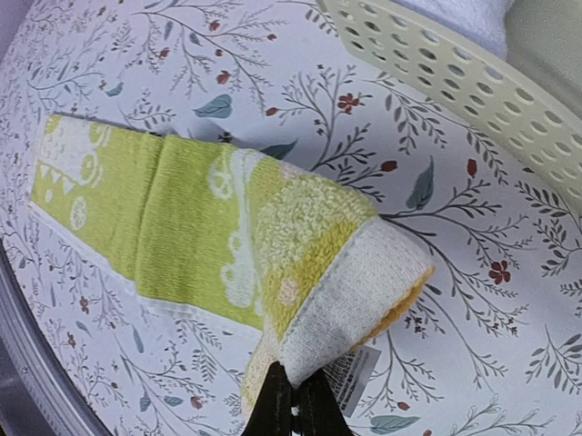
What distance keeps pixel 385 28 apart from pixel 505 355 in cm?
19.4

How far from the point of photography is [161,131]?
0.229 metres

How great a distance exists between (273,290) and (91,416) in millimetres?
389

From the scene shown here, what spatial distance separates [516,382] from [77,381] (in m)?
0.424

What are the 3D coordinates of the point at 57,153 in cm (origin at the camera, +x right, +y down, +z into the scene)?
(-26.4, -7.0, 27.4)

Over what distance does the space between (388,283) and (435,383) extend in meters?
0.130

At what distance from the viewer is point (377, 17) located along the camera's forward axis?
0.112 m

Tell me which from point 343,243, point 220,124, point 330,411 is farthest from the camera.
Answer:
point 220,124

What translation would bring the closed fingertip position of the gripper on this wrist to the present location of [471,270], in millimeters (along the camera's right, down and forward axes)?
(102, -21, 63)

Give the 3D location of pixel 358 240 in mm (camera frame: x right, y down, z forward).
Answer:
(18, 7, 84)

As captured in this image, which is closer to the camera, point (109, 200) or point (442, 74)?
point (442, 74)

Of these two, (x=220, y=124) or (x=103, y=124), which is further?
(x=103, y=124)

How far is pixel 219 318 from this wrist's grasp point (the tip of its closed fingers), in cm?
12.6

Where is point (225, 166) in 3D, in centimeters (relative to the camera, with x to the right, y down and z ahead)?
(-4.4, -3.2, 19.9)

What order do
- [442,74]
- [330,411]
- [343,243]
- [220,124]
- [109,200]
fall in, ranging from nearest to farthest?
1. [330,411]
2. [343,243]
3. [442,74]
4. [220,124]
5. [109,200]

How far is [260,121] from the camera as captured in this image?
201 mm

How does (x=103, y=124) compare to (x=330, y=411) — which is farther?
(x=103, y=124)

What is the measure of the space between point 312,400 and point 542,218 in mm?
167

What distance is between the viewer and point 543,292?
0.461 ft

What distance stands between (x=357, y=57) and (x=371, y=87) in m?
0.024

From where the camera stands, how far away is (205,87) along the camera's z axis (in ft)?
0.711

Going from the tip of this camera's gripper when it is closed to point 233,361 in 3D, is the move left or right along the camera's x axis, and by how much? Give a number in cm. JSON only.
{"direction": "left", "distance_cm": 4.4}

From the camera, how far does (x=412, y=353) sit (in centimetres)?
16.5

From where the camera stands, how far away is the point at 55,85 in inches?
11.75

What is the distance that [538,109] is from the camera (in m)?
0.089

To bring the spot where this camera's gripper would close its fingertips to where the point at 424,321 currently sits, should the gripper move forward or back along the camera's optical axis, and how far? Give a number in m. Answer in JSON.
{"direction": "forward", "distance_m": 0.071}

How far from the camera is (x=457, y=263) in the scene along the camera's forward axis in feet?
0.524
